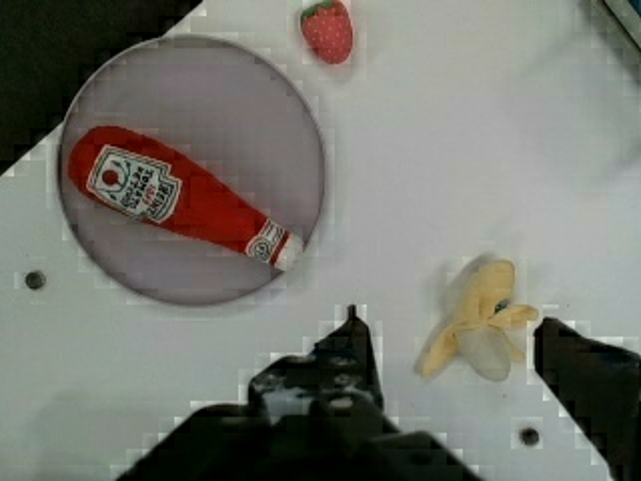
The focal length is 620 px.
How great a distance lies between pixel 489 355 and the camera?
0.58 metres

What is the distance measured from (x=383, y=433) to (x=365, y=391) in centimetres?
1.9

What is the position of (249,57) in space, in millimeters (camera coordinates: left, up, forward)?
(66, 171, 578)

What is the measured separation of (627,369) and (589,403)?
0.02 m

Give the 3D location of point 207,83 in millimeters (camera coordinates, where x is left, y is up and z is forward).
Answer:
(105, 147, 578)

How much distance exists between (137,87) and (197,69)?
0.06 metres

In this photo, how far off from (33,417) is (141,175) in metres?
0.25

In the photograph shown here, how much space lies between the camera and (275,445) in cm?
10.7

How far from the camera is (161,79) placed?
57.6 cm

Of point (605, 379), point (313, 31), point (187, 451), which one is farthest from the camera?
point (313, 31)

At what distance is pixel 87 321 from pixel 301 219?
221 millimetres

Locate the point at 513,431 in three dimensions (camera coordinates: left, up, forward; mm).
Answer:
(-186, -184, 595)

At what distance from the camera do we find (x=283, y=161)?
584 mm

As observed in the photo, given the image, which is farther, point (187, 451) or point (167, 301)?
point (167, 301)

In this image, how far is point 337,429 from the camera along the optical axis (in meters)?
0.10

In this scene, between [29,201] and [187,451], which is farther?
[29,201]

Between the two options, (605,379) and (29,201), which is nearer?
(605,379)

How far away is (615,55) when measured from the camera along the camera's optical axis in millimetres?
600

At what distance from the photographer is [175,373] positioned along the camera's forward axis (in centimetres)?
58.7

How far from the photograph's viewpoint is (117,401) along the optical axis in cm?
58.6

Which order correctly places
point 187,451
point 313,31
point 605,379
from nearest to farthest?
1. point 187,451
2. point 605,379
3. point 313,31

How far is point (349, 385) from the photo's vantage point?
12.0cm

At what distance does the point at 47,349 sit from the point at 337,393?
0.54m
